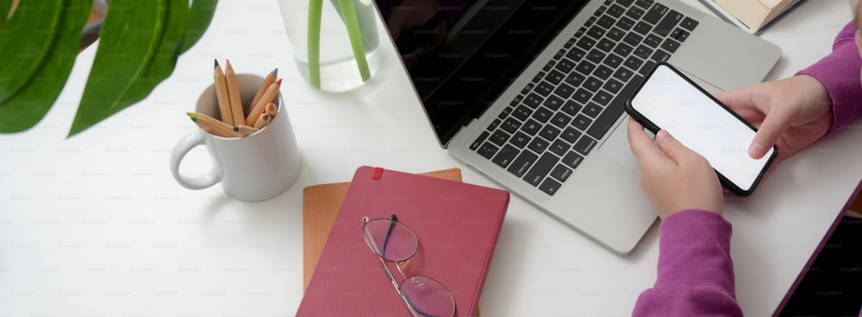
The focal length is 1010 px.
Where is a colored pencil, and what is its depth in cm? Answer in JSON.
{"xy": [222, 95], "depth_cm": 90.0}
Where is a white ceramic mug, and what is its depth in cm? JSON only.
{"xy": [244, 154], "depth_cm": 89.8}
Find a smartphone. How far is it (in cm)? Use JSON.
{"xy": [700, 126], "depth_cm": 94.6}
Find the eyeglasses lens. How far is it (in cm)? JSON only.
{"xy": [390, 239], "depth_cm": 89.9}
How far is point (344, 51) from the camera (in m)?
1.020
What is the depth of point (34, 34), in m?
1.127
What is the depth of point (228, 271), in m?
0.925
